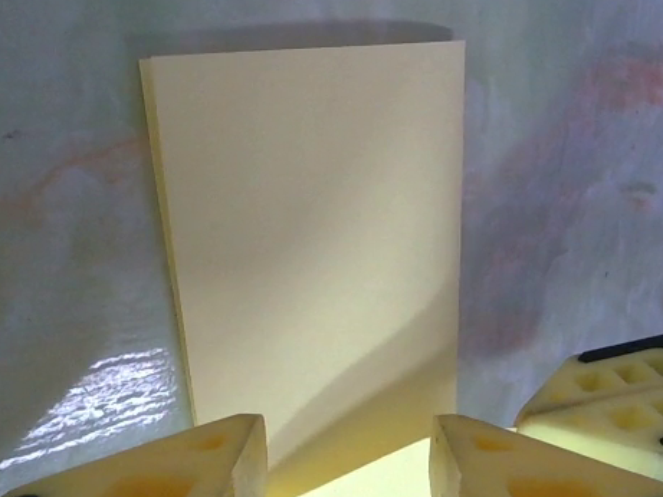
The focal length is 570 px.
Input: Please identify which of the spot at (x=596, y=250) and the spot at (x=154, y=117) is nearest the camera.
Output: The spot at (x=154, y=117), it seems.
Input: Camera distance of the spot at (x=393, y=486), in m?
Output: 0.186 m.
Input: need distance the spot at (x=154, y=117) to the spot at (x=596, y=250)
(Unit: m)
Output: approx 0.259 m
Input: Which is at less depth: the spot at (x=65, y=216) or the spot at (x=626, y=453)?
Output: The spot at (x=65, y=216).
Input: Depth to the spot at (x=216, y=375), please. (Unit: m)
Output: Its depth is about 0.122 m.
